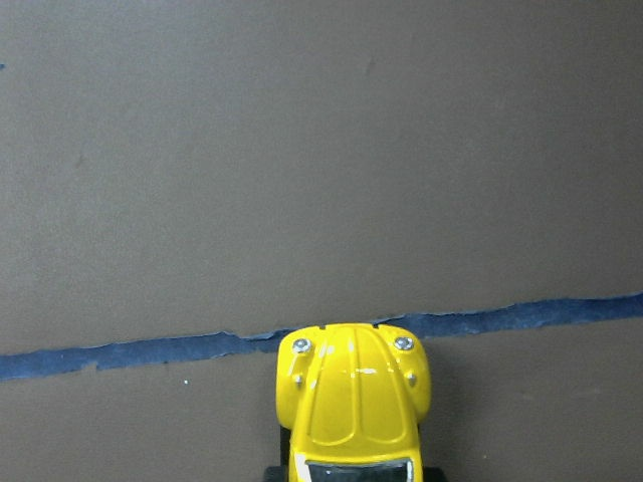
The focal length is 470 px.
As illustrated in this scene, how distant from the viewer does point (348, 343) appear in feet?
0.46

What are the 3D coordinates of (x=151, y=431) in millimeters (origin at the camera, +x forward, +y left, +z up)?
(171, 63, -69)

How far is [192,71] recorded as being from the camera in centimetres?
19.6

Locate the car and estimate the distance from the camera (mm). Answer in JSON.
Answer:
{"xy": [354, 407], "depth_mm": 131}

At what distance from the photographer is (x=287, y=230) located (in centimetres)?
18.2

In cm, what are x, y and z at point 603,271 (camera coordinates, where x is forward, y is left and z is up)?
(17.4, -10.5, -1.0)

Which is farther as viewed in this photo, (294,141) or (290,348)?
(294,141)

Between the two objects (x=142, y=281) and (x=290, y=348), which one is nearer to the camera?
(x=290, y=348)

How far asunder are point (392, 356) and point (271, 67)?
0.13 m

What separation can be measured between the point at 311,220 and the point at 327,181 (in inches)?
0.66

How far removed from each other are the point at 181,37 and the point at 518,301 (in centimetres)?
17.4

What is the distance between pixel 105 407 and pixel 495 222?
0.533ft

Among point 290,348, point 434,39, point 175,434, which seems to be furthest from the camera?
point 434,39

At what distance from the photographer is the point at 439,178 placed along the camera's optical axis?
183 millimetres

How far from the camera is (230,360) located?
6.87 inches

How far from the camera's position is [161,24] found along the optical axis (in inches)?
7.87

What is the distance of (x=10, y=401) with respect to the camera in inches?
6.91

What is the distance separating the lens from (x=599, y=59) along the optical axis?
18.8 centimetres
